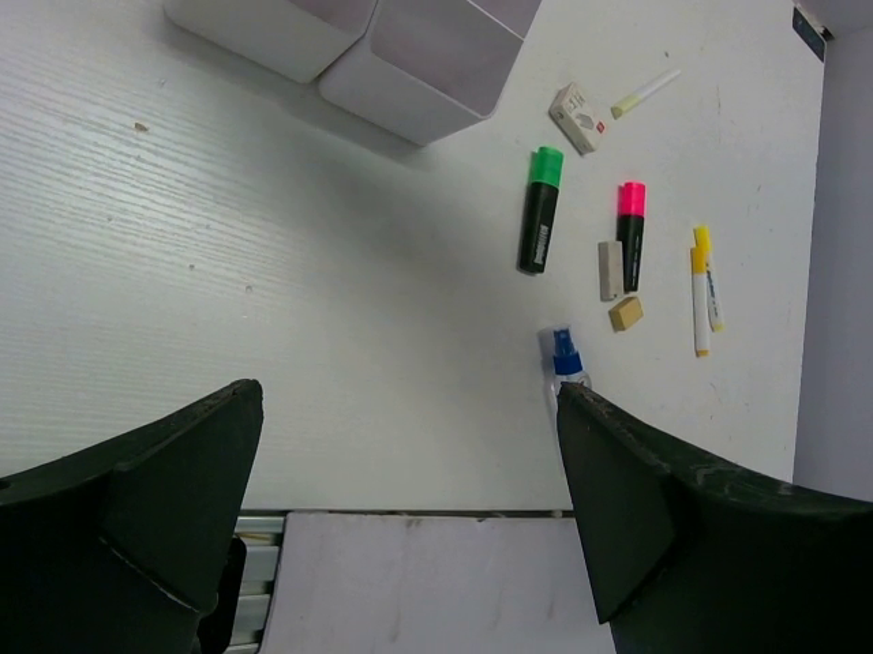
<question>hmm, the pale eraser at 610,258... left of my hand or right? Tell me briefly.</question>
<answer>Right, as far as I can tell.</answer>
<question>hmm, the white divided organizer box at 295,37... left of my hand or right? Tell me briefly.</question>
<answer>Left, as far as I can tell.</answer>
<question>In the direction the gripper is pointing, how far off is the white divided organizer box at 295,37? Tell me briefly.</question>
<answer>Approx. 230 mm.</answer>
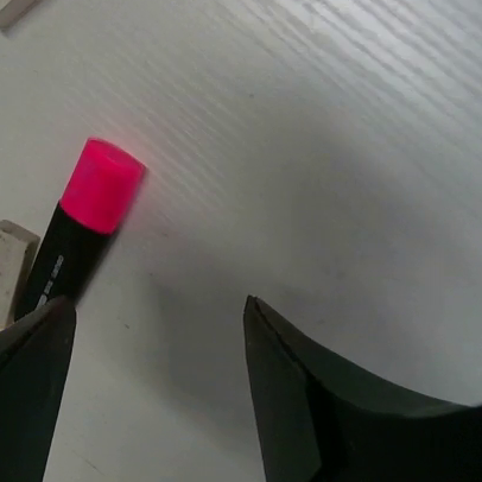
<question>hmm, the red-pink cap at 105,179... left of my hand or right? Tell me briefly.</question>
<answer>Left, as far as I can tell.</answer>
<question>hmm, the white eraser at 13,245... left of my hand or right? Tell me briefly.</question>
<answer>Left, as far as I can tell.</answer>
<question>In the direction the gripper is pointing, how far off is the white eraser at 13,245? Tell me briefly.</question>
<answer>Approx. 59 mm.</answer>
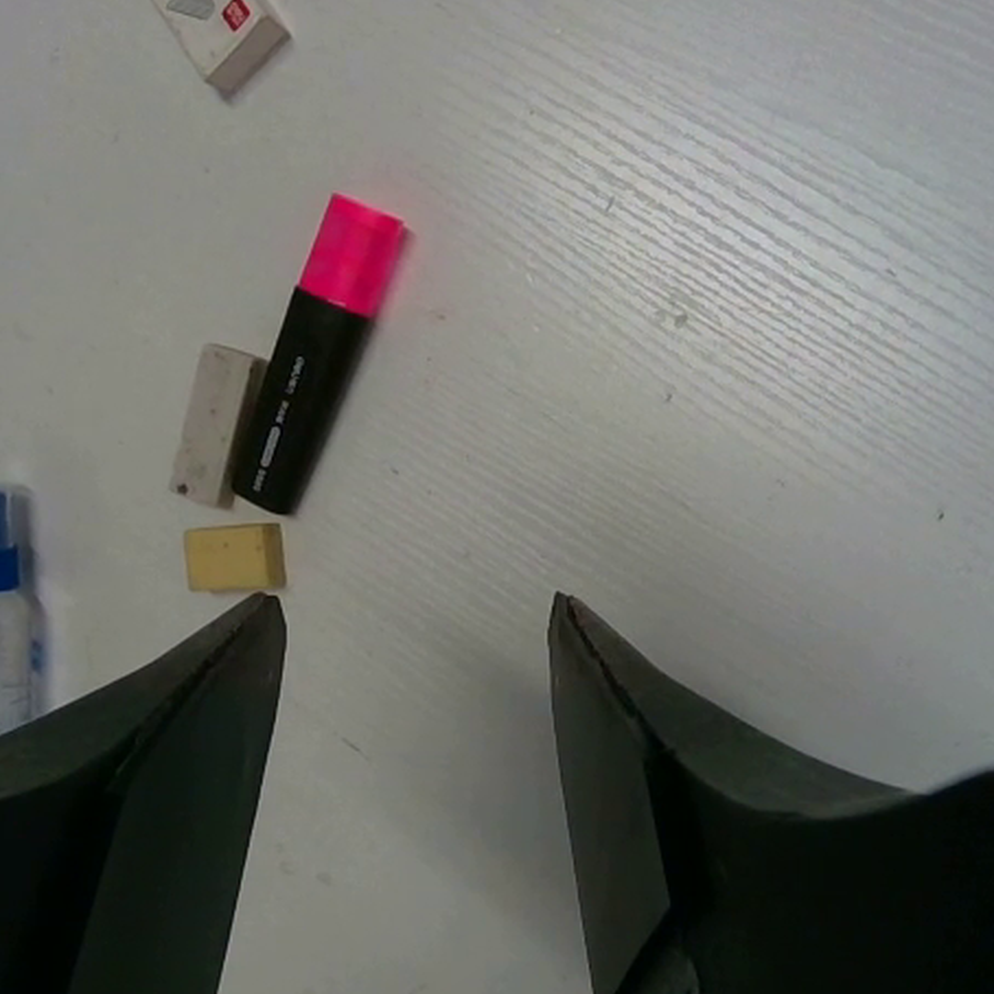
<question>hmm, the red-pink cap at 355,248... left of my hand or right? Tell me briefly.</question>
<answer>Left, as far as I can tell.</answer>
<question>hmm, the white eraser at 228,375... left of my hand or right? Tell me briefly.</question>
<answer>Left, as far as I can tell.</answer>
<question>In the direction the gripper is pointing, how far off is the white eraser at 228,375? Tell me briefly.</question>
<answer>Approx. 140 mm.</answer>
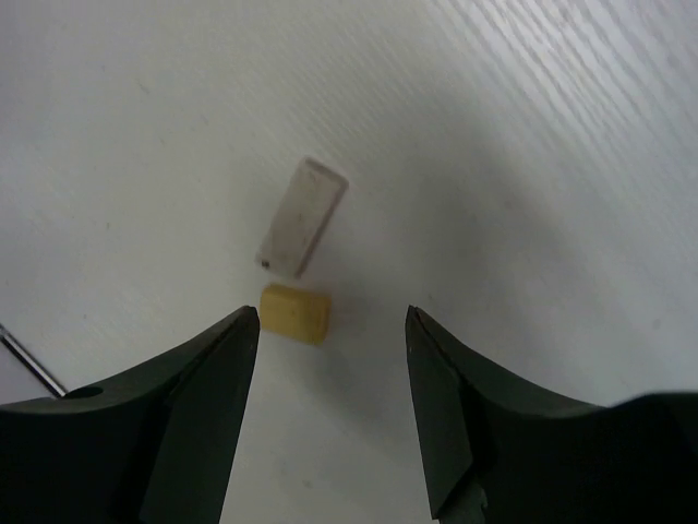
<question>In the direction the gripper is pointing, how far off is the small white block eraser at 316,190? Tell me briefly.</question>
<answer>Approx. 57 mm.</answer>
